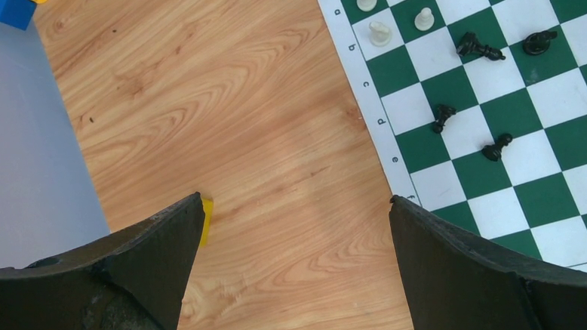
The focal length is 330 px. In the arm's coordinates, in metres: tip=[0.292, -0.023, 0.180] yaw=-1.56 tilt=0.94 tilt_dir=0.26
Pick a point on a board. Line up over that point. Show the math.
Board: pixel (532, 199)
Spot straight below the gripper: (352, 183)
Offset right in the picture ~ 0.148 m
Offset up in the picture ~ -0.008 m
Picture right, in the arm's axes = (cos(yaw), sin(yaw)) = (cos(-1.56), sin(-1.56)) = (0.011, -1.000)
Picture up, in the arm's axes = (-sin(yaw), cos(yaw)) = (1.000, 0.011)
Move = offset right * picture right + offset up * picture up = 0.148 * (0.011, -1.000) + (-0.008) * (1.000, 0.011) = (-0.006, -0.148) m
Target = tip + move = (0.292, -0.023) + (-0.006, -0.148) = (0.286, -0.171) m
Distance to move = sqrt((-0.006)**2 + (-0.148)**2) = 0.148 m
Lined up already (within 0.02 m)? 0.148 >= 0.02, so no
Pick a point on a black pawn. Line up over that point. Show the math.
Black pawn: pixel (492, 150)
Spot straight below the gripper: (352, 183)
Offset right in the picture ~ 0.116 m
Offset up in the picture ~ 0.032 m
Picture right, in the arm's axes = (cos(yaw), sin(yaw)) = (cos(-1.56), sin(-1.56)) = (0.011, -1.000)
Picture up, in the arm's axes = (-sin(yaw), cos(yaw)) = (1.000, 0.011)
Move = offset right * picture right + offset up * picture up = 0.116 * (0.011, -1.000) + 0.032 * (1.000, 0.011) = (0.033, -0.116) m
Target = tip + move = (0.292, -0.023) + (0.033, -0.116) = (0.325, -0.139) m
Distance to move = sqrt(0.033**2 + (-0.116)**2) = 0.121 m
Lined up already (within 0.02 m)? 0.121 >= 0.02, so no
